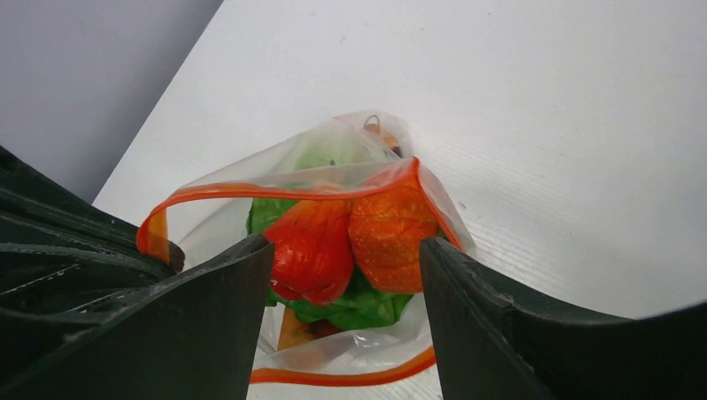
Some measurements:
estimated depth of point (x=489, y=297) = 8.2 cm
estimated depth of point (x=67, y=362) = 4.7 cm
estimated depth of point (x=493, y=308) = 7.5 cm
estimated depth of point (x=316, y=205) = 21.1 cm
